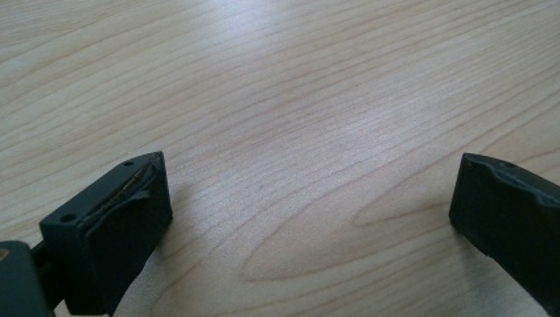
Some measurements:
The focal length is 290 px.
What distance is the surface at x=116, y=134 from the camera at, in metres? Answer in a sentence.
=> In camera coordinates, the surface at x=116, y=134 has a depth of 0.108 metres.
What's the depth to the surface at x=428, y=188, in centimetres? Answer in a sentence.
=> The estimated depth of the surface at x=428, y=188 from the camera is 10.0 centimetres.
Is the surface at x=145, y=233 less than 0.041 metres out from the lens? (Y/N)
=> N
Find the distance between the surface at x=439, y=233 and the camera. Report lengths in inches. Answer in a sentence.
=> Seen from the camera, the surface at x=439, y=233 lies at a depth of 3.7 inches.
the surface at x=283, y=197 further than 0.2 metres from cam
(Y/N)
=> N
